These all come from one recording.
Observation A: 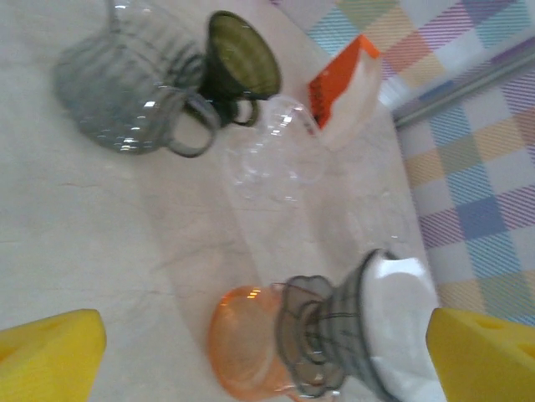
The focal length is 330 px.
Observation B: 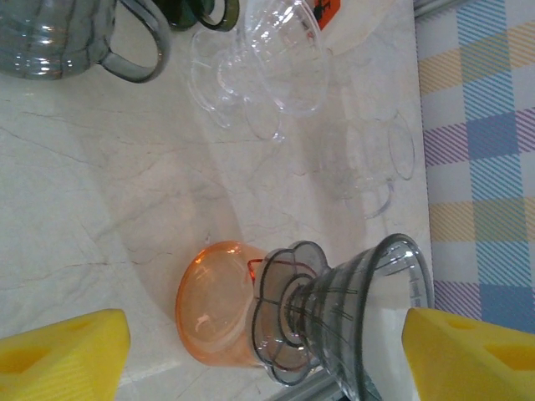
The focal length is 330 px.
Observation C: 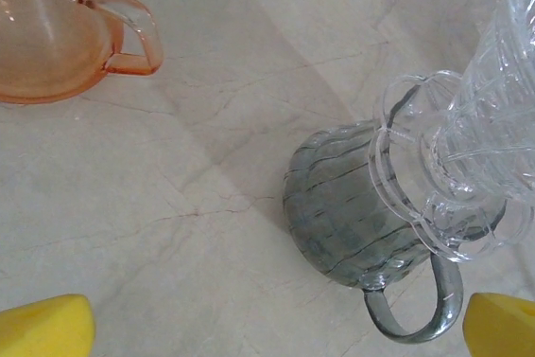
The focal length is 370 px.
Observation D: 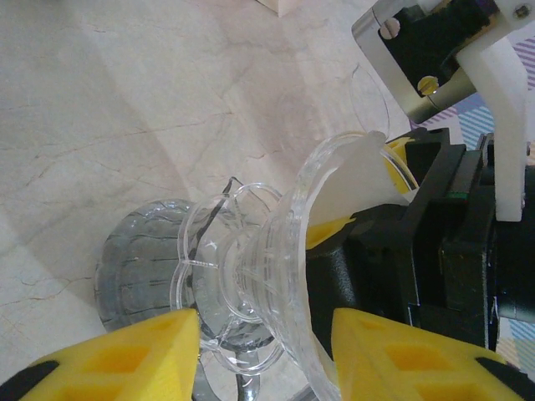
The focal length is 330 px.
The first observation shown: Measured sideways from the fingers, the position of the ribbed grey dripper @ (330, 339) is 1.8 in to the right.
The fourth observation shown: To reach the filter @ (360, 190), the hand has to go right.
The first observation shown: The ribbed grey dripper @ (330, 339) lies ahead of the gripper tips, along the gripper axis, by 3.7 in.
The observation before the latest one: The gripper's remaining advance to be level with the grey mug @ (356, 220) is 3.6 in.
